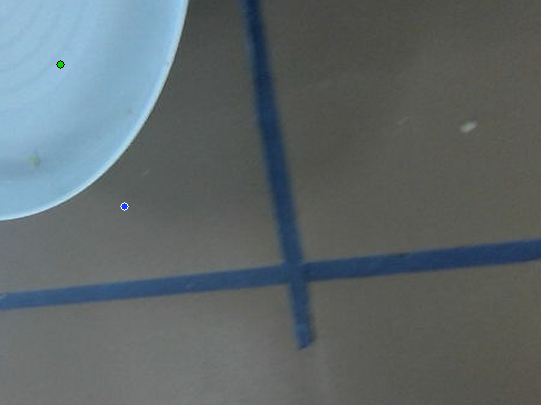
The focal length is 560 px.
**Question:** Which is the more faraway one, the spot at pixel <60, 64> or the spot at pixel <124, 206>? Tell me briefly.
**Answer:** I'd go with the spot at pixel <124, 206>.

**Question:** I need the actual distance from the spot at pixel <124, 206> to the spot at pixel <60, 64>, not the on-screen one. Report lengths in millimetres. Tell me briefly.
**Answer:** roughly 90 mm

